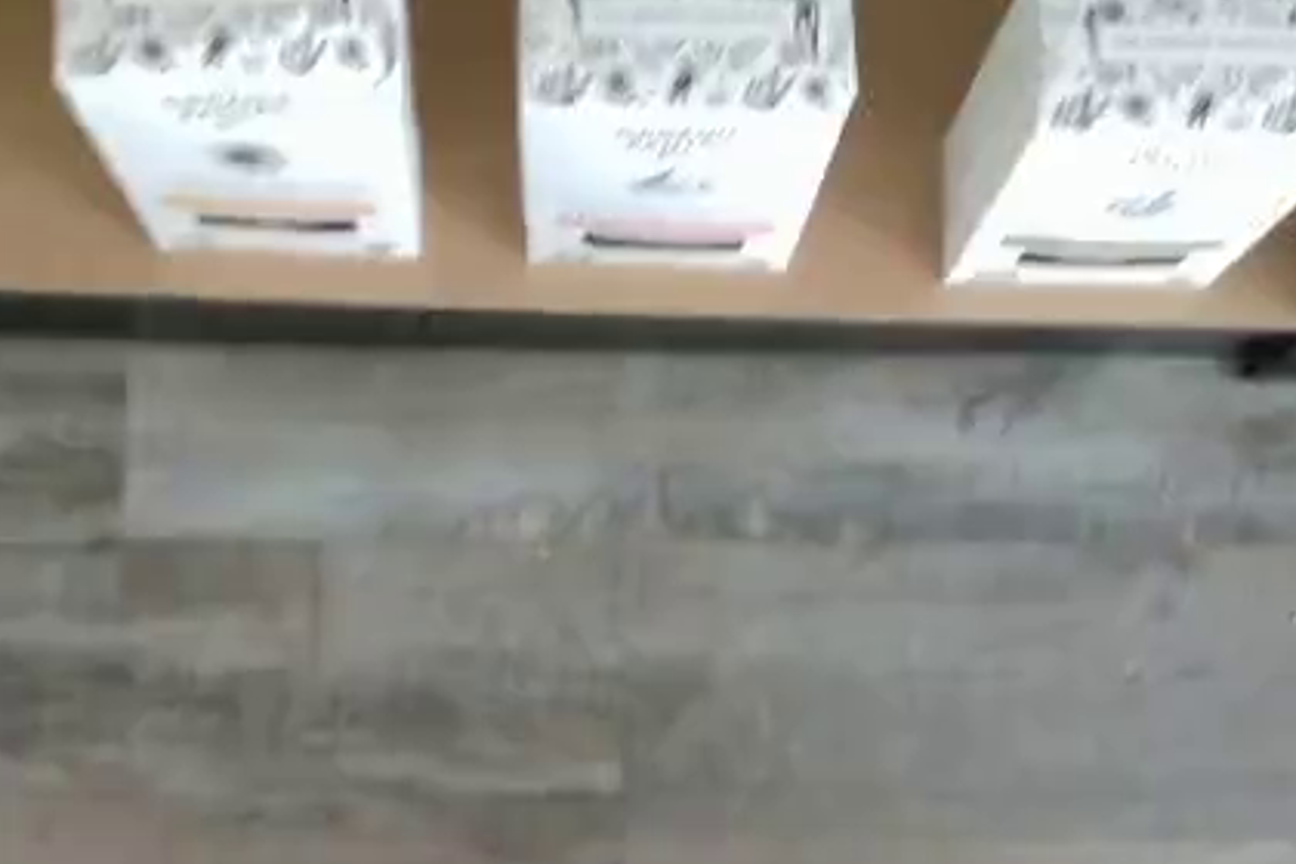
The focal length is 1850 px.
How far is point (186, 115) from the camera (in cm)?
70.6
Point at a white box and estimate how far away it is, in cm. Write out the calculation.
Position in the image: (689, 54)
Opposite edges: (523, 98), (853, 98)
Apparent span = 853 - 523 = 330 px
Actual span: about 11.9 cm
Distance from the camera = focal length * actual span / apparent span = 1850 * 11.9 / 330 = 66.7 cm
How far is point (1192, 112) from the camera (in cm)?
67.3
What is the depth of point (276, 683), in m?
0.904
